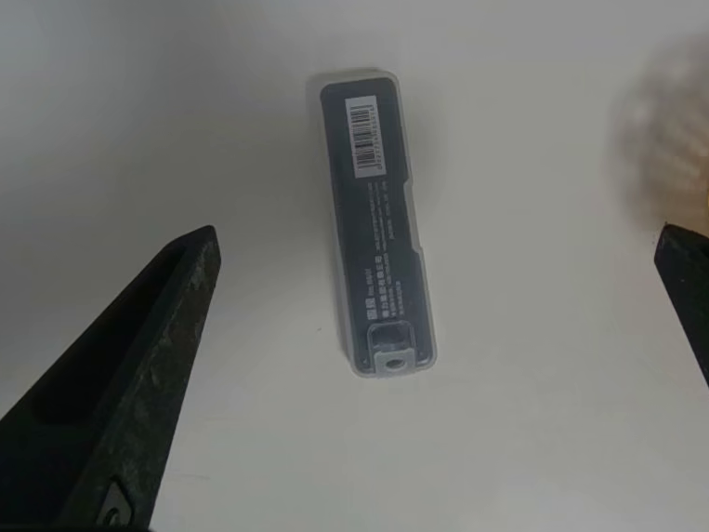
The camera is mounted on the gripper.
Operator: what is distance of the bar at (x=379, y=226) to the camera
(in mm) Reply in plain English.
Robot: From the lens, the bar at (x=379, y=226) is about 252 millimeters away.
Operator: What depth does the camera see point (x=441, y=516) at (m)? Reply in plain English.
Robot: From the viewpoint of this photo, point (x=441, y=516) is 0.260 meters away.
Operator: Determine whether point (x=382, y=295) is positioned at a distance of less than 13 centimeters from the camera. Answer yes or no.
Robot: no
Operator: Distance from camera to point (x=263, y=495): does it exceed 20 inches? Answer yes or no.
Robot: no
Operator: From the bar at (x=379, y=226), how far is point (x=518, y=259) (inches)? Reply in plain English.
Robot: The segment joining the bar at (x=379, y=226) and point (x=518, y=259) has a length of 2.6 inches.
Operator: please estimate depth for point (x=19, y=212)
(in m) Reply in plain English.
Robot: The estimated depth of point (x=19, y=212) from the camera is 0.276 meters.
